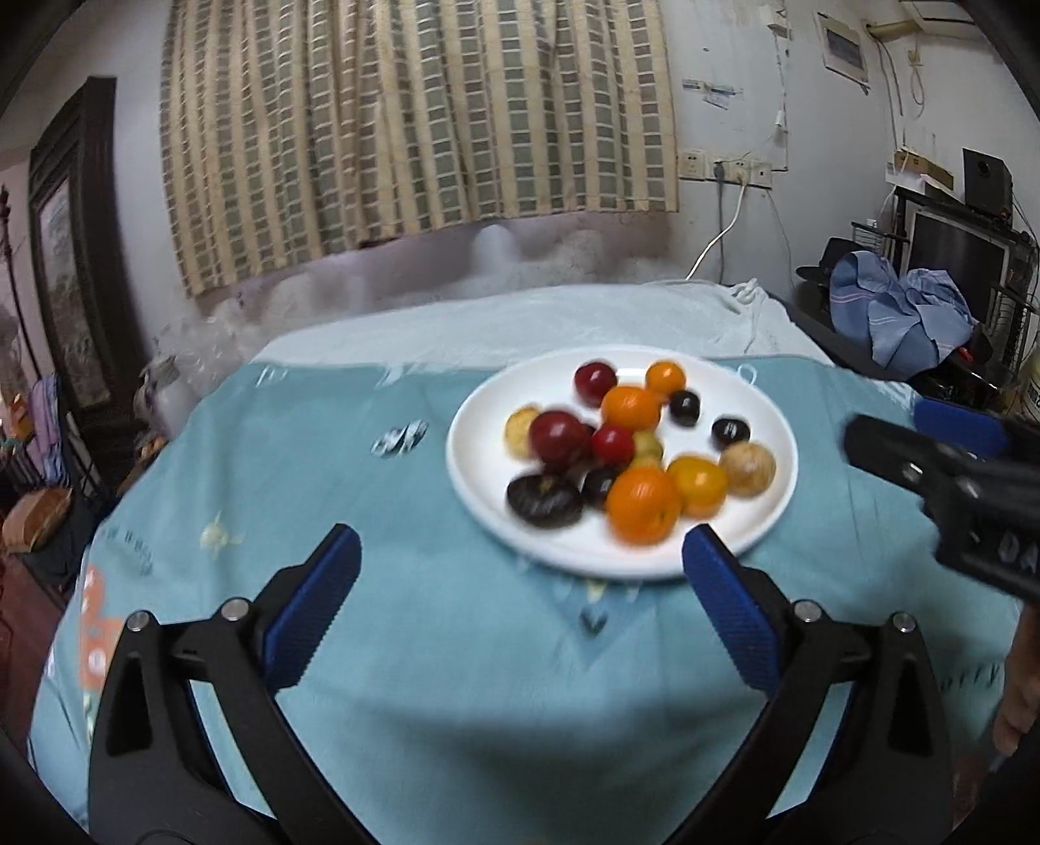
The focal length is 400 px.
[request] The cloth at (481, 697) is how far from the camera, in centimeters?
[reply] 15.8
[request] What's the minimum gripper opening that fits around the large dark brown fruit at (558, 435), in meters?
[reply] 0.036
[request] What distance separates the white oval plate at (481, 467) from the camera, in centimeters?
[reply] 28.1
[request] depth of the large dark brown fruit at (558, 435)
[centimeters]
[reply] 24.4
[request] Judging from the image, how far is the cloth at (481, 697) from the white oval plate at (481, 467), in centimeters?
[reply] 15.8
